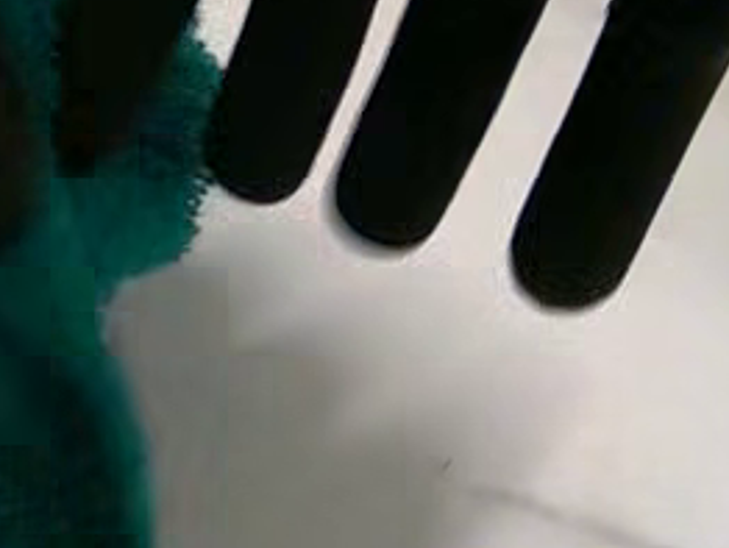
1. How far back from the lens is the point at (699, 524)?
8.4 in
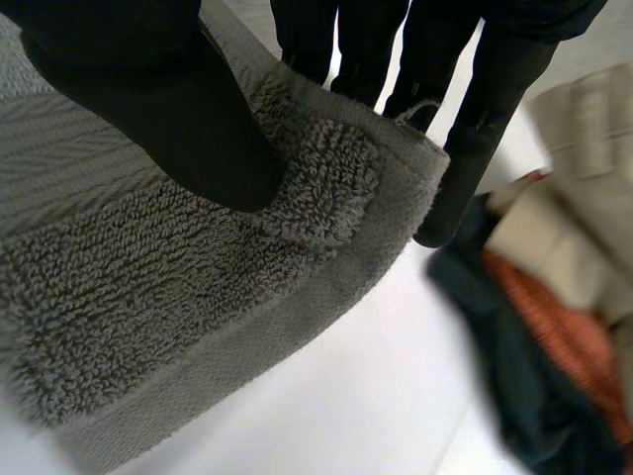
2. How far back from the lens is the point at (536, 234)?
9.2 in
